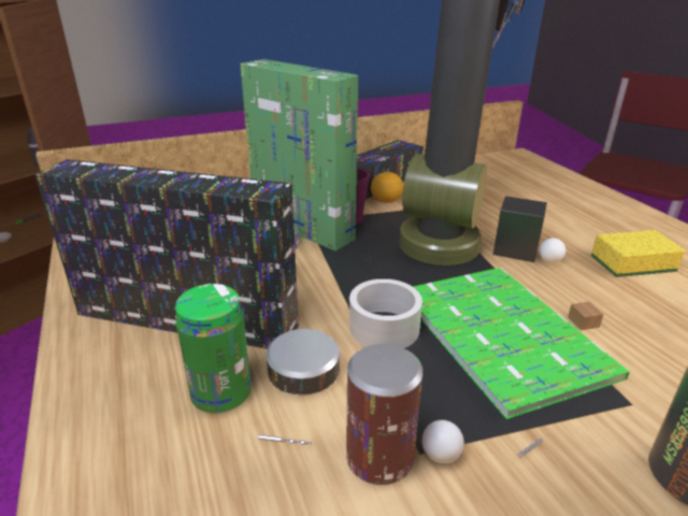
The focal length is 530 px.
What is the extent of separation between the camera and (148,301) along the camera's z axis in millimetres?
675

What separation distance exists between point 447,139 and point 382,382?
44.9 centimetres

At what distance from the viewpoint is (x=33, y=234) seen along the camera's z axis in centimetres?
219.5

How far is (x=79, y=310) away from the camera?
71.7 centimetres

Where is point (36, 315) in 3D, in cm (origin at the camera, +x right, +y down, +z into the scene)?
(-128.5, 24.0, 220.2)

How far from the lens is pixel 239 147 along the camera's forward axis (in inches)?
43.83

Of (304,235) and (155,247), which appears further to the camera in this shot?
(304,235)

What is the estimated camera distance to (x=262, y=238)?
0.582 metres

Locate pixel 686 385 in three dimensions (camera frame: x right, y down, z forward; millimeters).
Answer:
(296, 110, 455)

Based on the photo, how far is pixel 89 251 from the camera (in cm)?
65.8

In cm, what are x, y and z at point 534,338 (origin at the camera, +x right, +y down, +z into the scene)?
(24.1, 10.1, 66.6)

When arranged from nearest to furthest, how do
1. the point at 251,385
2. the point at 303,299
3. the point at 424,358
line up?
the point at 251,385, the point at 424,358, the point at 303,299

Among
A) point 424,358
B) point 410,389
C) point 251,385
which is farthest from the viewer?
point 424,358

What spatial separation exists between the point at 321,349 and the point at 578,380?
0.968ft

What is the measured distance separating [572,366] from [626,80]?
7.708 ft

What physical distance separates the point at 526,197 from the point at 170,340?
758 millimetres

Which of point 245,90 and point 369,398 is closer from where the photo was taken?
point 369,398

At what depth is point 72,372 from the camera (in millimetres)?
626

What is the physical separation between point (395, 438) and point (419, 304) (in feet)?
0.765

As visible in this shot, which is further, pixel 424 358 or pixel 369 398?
pixel 424 358

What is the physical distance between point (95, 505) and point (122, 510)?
2.6 centimetres

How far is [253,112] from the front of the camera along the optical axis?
34.57 inches

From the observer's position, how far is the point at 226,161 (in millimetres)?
1117
